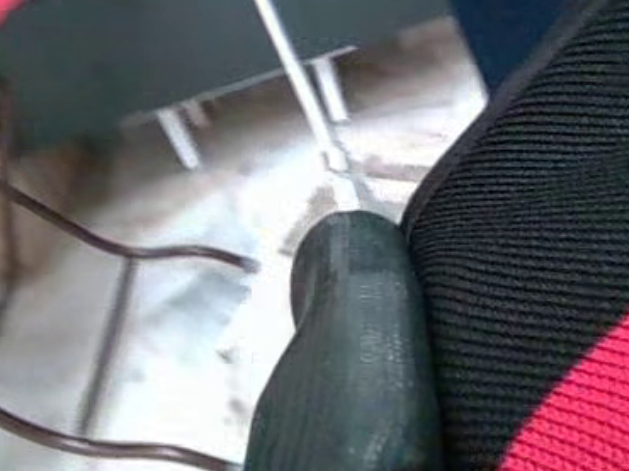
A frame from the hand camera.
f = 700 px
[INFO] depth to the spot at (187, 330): 119 cm
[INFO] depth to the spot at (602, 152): 7 cm
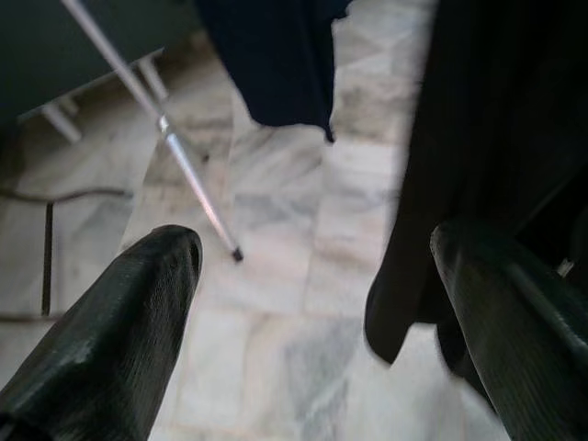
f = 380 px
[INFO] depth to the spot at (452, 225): 9 cm
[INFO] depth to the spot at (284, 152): 111 cm
